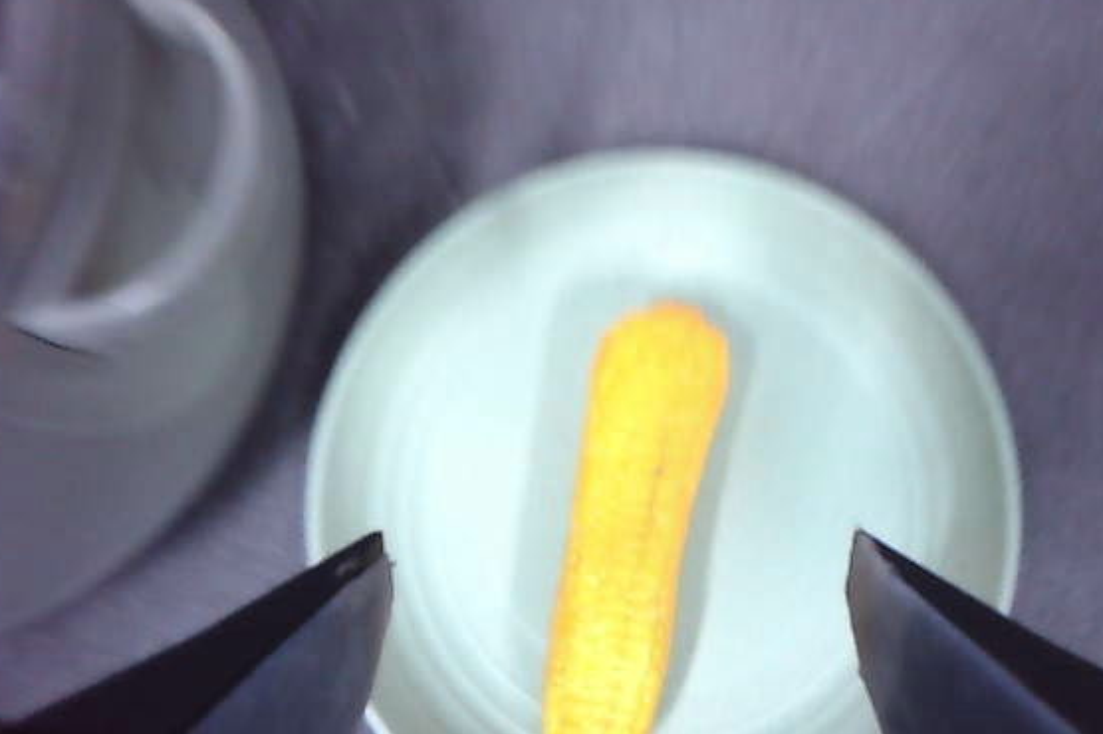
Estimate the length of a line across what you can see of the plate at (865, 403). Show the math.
True size ≈ 20.3 cm
Opposite edges: (306, 504), (1020, 504)
Apparent size = 1020 - 306 = 714 px
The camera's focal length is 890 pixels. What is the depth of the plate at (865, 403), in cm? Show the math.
Distance from the camera = focal length × true size / apparent size = 890 × 20.3 / 714 = 25.3 cm
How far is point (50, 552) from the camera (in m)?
0.22
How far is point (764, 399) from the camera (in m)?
0.28
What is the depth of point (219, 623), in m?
0.10
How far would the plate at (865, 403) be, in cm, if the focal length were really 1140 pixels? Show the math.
Distance from the camera = focal length × true size / apparent size = 1140 × 20.3 / 714 = 32.4 cm
